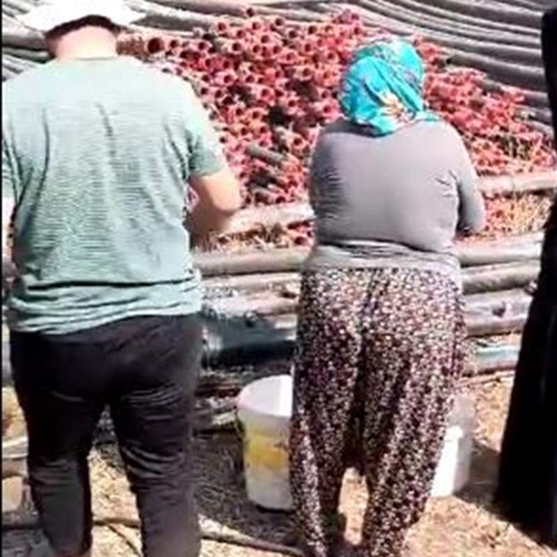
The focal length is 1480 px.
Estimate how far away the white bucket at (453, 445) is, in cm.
259.0
